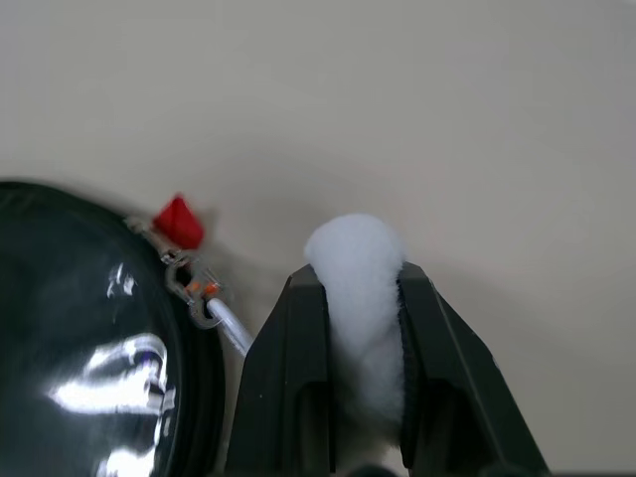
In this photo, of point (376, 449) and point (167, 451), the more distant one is point (167, 451).
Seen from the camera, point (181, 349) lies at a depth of 5.6 inches.
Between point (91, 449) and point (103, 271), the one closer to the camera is point (91, 449).
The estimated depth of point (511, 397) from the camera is 2.3 inches.
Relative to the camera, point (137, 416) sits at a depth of 5.4 inches.
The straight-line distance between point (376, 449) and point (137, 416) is 4.1 inches.
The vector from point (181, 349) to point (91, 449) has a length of 1.7 inches.
